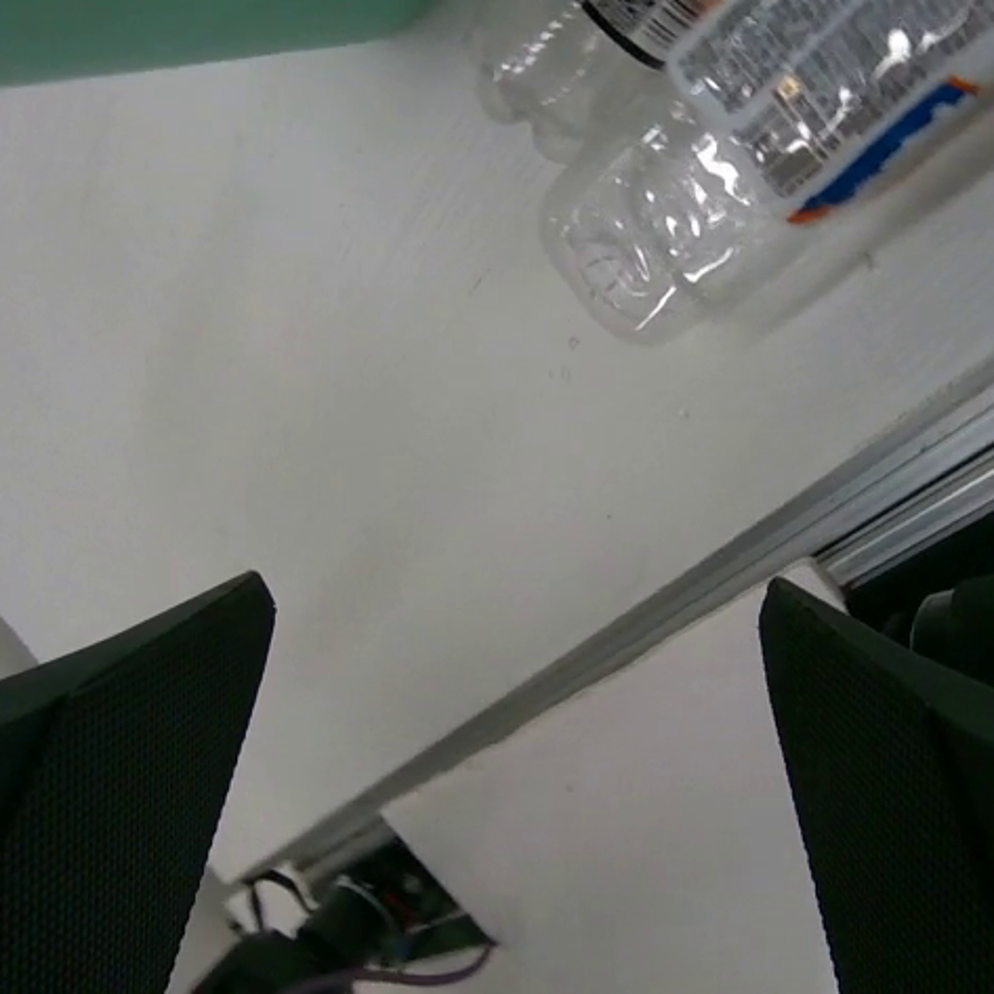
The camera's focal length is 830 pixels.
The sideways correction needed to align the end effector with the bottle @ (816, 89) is 71 millimetres to the right.
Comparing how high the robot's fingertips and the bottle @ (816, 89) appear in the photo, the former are lower.
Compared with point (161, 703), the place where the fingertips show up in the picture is higher.
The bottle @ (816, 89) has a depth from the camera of 201 millimetres.
